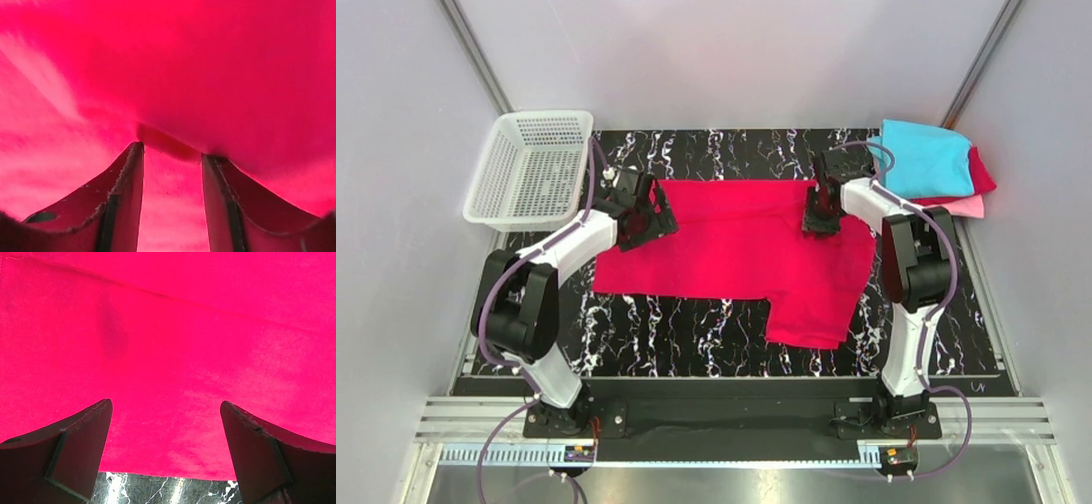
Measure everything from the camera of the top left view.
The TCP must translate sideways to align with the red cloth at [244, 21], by 3 cm right.
